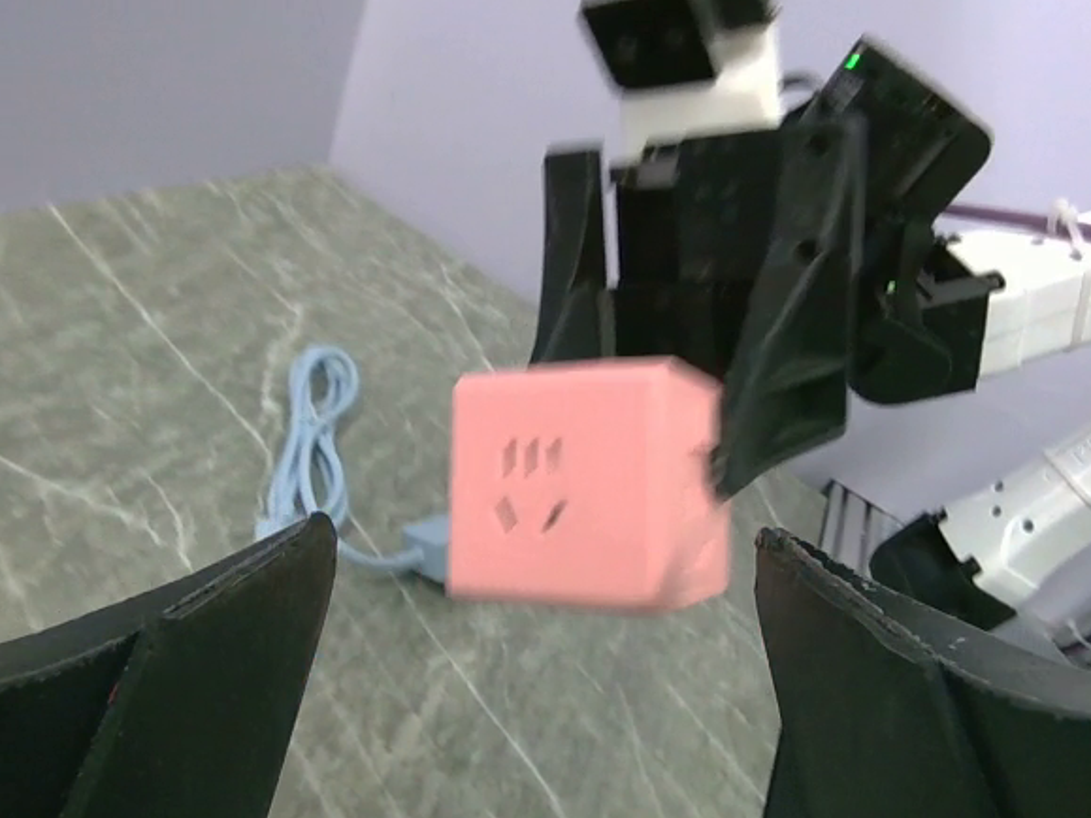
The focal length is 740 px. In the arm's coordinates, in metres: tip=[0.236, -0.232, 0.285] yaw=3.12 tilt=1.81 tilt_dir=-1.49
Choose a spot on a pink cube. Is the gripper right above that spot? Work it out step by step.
Pink cube: at (583, 498)
Where the gripper would land: below the image
Gap right in the image ~ 0.011 m
Gap up in the image ~ 0.026 m
Image right, in the arm's axes = (cos(yaw), sin(yaw)) = (cos(3.12), sin(3.12)) = (-1.000, 0.022)
Image up, in the arm's axes = (-sin(yaw), cos(yaw)) = (-0.022, -1.000)
Move = gap right * image right + gap up * image up = 0.011 * (-1.000, 0.022) + 0.026 * (-0.022, -1.000) = (-0.012, -0.026) m
New position = tip + move = (0.236, -0.232) + (-0.012, -0.026) = (0.224, -0.258) m
Length of the move = sqrt((-0.012)**2 + (-0.026)**2) = 0.029 m
Lined up (within 0.02 m)? 0.029 >= 0.02, so no
